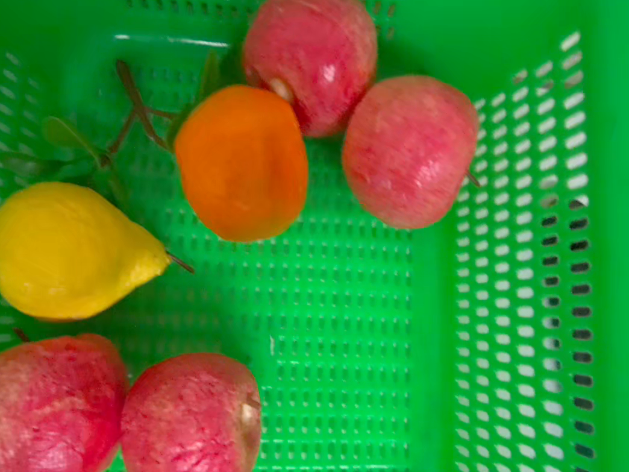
Let me know the depth of the yellow pear at pixel (68, 251). Answer in metres.
I'd estimate 0.150 m.

Does the orange fruit at pixel (240, 163) have a width larger than 0.1 m?
no

What's the z-distance of the orange fruit at pixel (240, 163) from the camera, in metres?
The orange fruit at pixel (240, 163) sits about 0.152 m away.

what's the real distance the orange fruit at pixel (240, 163) to the yellow pear at pixel (68, 251)
Answer in metres.
0.071 m

